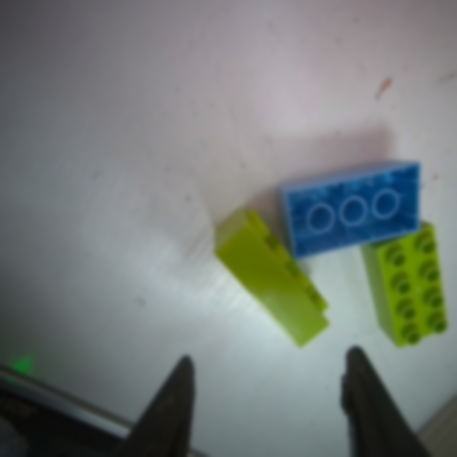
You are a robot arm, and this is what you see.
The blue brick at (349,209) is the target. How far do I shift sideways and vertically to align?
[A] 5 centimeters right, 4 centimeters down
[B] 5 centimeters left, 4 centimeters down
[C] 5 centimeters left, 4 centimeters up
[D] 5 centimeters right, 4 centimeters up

D

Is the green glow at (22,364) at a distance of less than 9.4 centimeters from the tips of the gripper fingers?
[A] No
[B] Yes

A

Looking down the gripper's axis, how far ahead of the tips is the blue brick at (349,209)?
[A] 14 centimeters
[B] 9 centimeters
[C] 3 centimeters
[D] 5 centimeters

D

